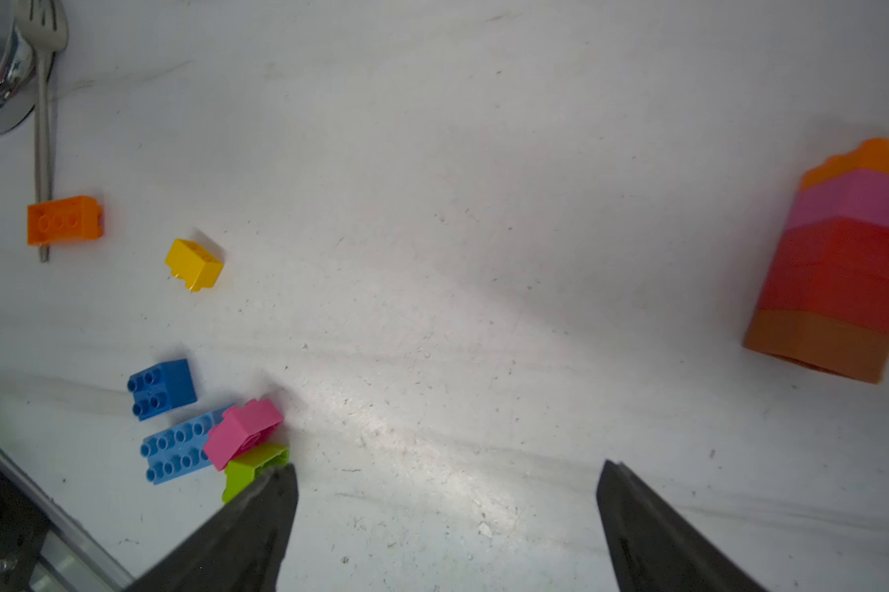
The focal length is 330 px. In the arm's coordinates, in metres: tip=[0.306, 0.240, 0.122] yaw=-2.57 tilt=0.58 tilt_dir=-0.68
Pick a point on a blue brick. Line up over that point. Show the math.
Blue brick: at (170, 449)
Where the gripper would land: (484, 402)
Error right in the picture ≈ -0.213 m
Error up in the picture ≈ -0.037 m
Picture right, in the arm's axes = (cos(yaw), sin(yaw)) = (cos(-2.57), sin(-2.57)) = (-0.841, -0.541)
Picture up, in the arm's axes = (-sin(yaw), cos(yaw)) = (0.541, -0.841)
Move = error right · picture right + error up · picture up = -0.213 · (-0.841, -0.541) + (-0.037) · (0.541, -0.841) = (0.159, 0.146) m
New position = tip + move = (0.306, 0.240) + (0.159, 0.146) = (0.465, 0.386) m
Distance to move = √(0.159² + 0.146²) = 0.216 m
Lined up before the move (within 0.02 m)? 0.216 ≥ 0.02, so no
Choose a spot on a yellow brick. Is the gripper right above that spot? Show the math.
Yellow brick: at (193, 266)
Where the gripper would land: (484, 402)
Error right in the picture ≈ -0.199 m
Error up in the picture ≈ 0.081 m
Picture right, in the arm's axes = (cos(yaw), sin(yaw)) = (cos(-2.57), sin(-2.57)) = (-0.841, -0.541)
Picture up, in the arm's axes = (-sin(yaw), cos(yaw)) = (0.541, -0.841)
Move = error right · picture right + error up · picture up = -0.199 · (-0.841, -0.541) + 0.081 · (0.541, -0.841) = (0.211, 0.040) m
New position = tip + move = (0.306, 0.240) + (0.211, 0.040) = (0.517, 0.280) m
Distance to move = √(0.211² + 0.040²) = 0.215 m
Lined up (within 0.02 m)? 0.215 ≥ 0.02, so no
